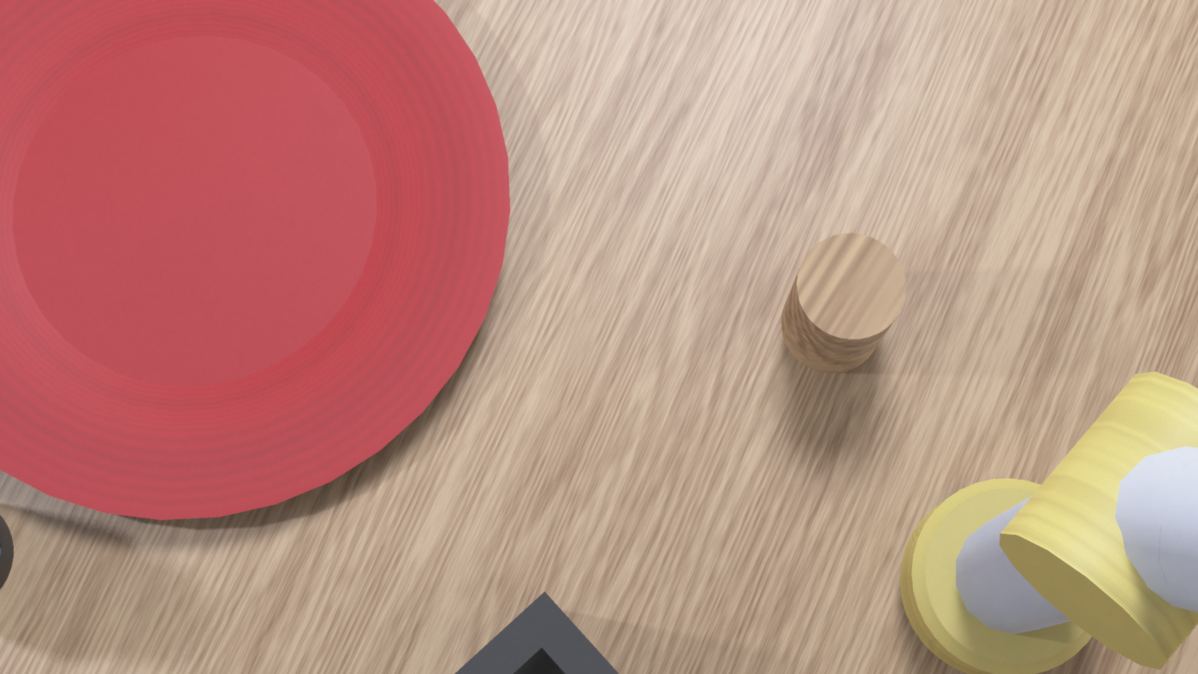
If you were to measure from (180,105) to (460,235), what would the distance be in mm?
122

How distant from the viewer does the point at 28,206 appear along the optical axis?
2.312ft

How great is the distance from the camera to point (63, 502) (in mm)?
685

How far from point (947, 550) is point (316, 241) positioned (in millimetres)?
258

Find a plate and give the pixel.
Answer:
(234, 241)

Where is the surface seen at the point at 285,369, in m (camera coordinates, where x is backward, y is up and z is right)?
(-0.689, -0.012, -0.116)

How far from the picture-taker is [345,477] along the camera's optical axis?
0.686 meters

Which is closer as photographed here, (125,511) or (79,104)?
(125,511)

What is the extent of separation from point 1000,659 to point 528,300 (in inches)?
8.46

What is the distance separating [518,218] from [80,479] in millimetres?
187

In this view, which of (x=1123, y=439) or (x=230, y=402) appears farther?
(x=230, y=402)

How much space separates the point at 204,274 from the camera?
2.293ft

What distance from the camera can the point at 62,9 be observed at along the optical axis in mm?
714

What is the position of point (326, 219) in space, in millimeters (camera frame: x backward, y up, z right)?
(-703, 44, -103)

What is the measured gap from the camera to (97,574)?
0.679 metres

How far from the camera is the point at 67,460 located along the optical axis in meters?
0.675

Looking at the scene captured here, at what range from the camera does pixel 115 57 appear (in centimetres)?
71.7
